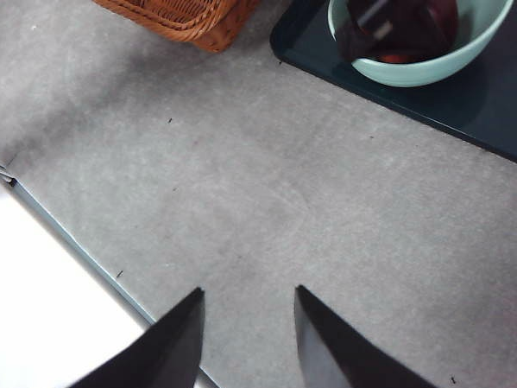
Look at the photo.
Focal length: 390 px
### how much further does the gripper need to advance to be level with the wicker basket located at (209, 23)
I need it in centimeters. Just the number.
26

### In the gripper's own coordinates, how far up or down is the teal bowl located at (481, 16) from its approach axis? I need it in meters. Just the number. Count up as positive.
+0.10

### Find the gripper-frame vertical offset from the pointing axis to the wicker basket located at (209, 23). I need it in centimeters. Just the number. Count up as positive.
+10

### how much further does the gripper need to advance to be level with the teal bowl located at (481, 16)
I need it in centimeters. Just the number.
21

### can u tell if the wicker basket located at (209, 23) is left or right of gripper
left

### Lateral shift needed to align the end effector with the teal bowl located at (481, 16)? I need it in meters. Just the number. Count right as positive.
+0.17

